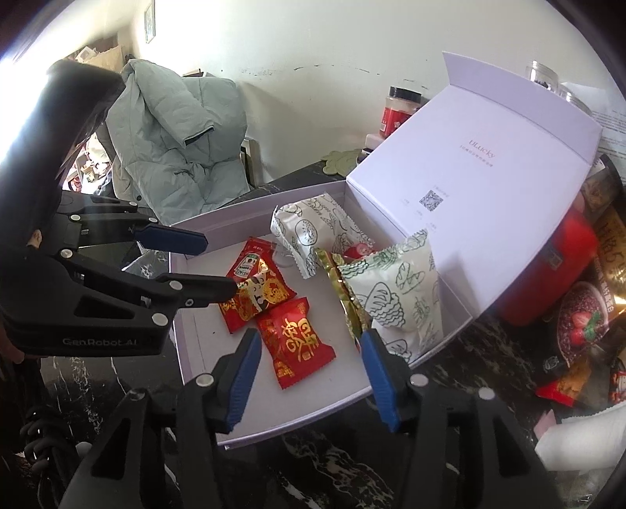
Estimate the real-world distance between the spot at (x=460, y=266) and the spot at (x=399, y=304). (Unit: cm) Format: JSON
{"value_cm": 8.5}
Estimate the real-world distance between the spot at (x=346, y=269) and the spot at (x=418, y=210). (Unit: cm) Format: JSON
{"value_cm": 12.1}
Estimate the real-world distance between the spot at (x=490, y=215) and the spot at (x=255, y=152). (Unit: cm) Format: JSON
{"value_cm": 84.2}
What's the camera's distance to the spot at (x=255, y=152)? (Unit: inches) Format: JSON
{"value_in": 32.0}
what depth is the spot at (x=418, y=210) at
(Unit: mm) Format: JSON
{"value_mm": 218}
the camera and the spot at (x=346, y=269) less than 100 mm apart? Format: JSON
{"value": false}
